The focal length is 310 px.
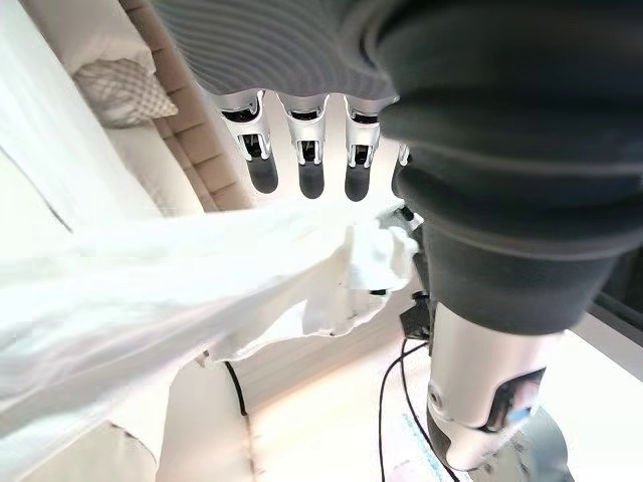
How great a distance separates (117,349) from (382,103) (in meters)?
0.113

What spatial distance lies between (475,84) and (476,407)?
0.094 metres

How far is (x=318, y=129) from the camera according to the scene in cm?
14.1

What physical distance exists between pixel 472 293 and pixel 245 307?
2.98 inches

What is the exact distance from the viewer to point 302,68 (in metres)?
0.075

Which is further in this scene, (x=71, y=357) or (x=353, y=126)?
(x=353, y=126)

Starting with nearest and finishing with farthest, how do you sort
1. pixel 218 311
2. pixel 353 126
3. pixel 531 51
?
pixel 531 51 → pixel 218 311 → pixel 353 126

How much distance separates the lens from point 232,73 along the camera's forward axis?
0.081 metres

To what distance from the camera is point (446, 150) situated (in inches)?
2.24

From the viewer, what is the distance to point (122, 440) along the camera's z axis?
26.28 inches

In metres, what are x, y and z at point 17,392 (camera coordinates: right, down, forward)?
(-0.078, 0.033, 0.079)

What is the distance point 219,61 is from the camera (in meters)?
0.077

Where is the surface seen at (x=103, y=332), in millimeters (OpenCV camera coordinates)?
(-61, 20, 86)

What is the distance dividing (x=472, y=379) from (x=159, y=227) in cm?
11.0

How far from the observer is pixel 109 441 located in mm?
629

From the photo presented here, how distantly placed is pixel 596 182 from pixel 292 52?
6.4 cm

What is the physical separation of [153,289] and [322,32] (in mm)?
79

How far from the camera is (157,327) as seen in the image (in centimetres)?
9.2

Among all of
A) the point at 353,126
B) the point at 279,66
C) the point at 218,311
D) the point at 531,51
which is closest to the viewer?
the point at 531,51

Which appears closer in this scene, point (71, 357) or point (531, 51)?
point (531, 51)

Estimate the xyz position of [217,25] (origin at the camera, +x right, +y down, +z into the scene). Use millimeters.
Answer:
(-23, -50, 66)

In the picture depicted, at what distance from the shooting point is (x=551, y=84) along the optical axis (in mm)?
46
